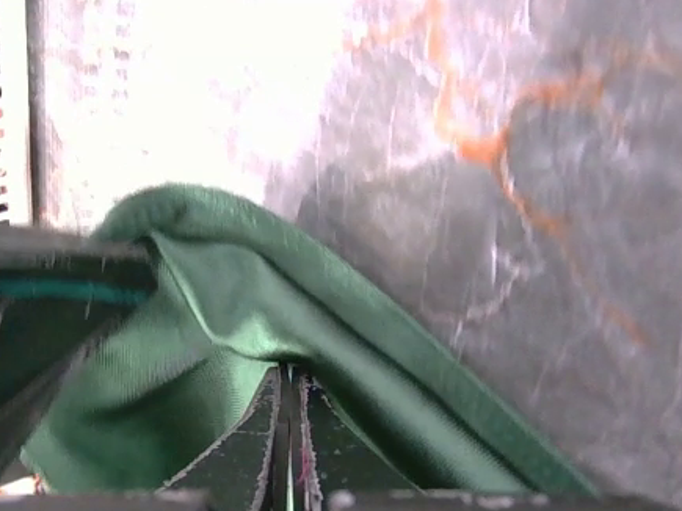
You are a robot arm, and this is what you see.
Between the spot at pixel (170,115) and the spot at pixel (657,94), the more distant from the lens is the spot at pixel (170,115).
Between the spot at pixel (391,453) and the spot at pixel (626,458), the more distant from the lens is the spot at pixel (391,453).
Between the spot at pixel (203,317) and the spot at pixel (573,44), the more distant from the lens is the spot at pixel (203,317).
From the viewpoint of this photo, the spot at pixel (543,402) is ten centimetres away.
